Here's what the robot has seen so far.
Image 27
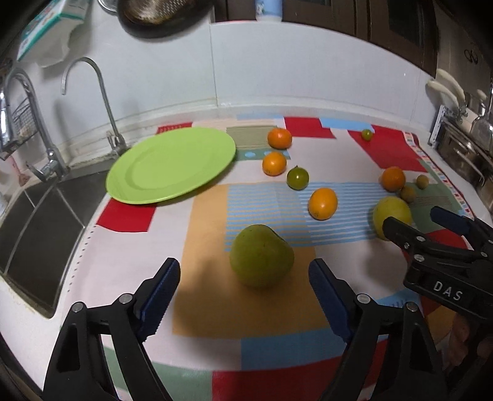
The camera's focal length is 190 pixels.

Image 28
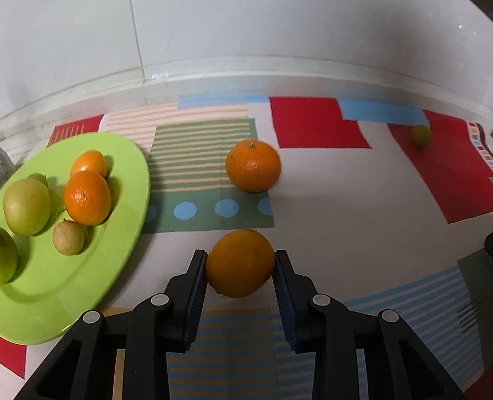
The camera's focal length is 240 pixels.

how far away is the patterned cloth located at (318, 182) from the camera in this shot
approximately 189 millimeters
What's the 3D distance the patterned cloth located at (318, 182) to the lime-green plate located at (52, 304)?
approximately 222 millimeters
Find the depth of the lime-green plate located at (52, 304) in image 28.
approximately 103 millimeters
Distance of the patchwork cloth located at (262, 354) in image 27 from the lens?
approximately 110 millimeters
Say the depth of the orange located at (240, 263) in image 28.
approximately 99 millimeters
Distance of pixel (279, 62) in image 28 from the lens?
approximately 242 millimeters
